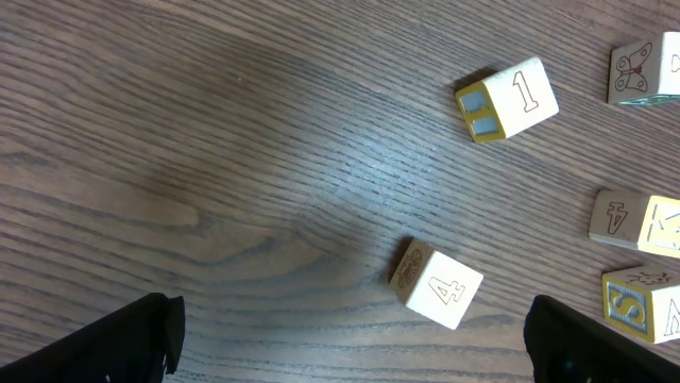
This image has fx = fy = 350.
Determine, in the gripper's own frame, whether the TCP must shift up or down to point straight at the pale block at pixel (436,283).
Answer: Down.
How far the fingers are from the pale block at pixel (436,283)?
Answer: ~3.2 inches.
